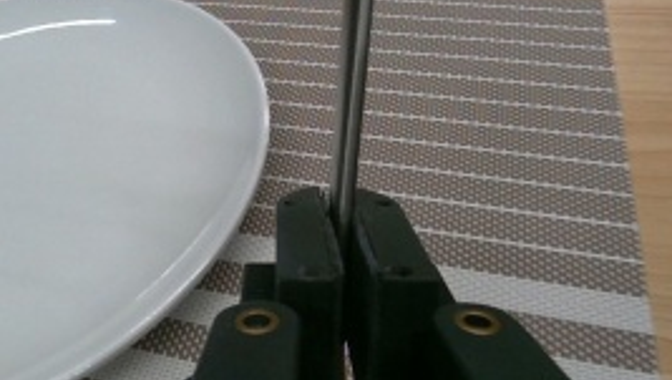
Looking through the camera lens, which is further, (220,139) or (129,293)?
(220,139)

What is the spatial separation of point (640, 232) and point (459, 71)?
0.294 ft

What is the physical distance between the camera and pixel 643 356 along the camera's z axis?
15.1 cm

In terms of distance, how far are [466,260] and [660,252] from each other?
5.7 cm

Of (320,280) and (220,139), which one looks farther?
(220,139)

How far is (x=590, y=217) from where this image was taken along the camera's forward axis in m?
0.180

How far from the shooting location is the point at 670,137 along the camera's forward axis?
0.658ft

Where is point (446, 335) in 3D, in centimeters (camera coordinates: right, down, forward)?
(1.4, 1.8, 7.0)

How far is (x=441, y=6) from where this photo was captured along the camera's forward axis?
0.255 metres

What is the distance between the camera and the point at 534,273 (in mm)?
168

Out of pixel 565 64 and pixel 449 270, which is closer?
pixel 449 270

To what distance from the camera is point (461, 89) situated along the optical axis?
21.9 centimetres

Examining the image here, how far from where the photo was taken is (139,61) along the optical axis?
227mm

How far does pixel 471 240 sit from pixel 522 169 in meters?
0.035

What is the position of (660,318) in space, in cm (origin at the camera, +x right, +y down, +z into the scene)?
(8.9, 3.6, 15.9)

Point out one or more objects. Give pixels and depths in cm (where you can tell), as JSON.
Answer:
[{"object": "thin metal utensil", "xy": [353, 54]}, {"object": "striped placemat", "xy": [497, 117], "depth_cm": 20.9}]

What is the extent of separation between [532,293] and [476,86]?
90 millimetres

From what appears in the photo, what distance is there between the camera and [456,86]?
8.65 inches
